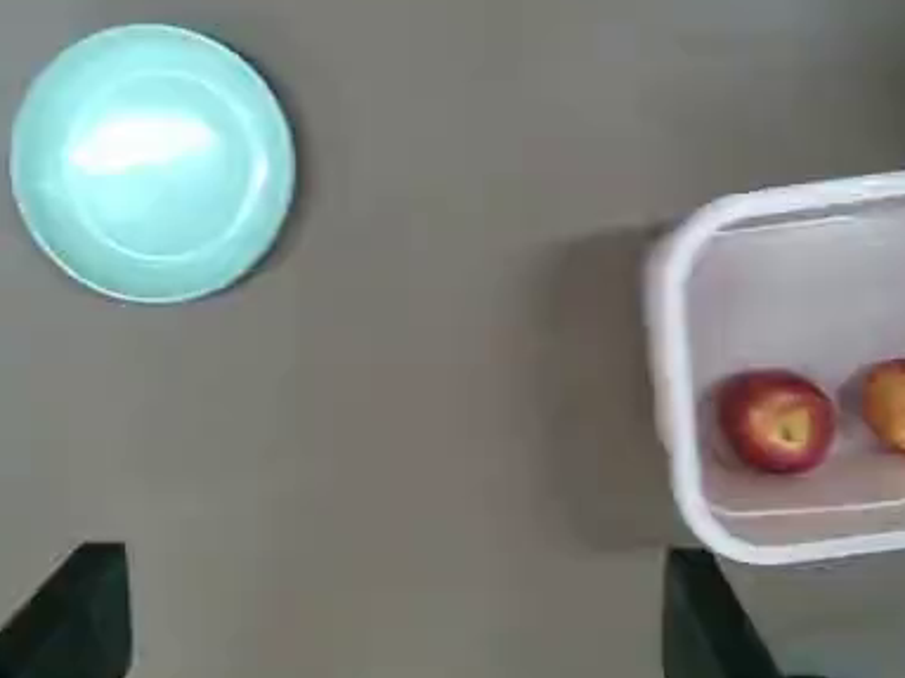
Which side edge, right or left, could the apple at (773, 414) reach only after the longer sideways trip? Left.
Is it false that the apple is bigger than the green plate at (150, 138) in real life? Yes.
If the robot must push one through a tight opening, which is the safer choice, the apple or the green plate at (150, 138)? The apple.
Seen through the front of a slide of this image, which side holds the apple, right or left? Right.
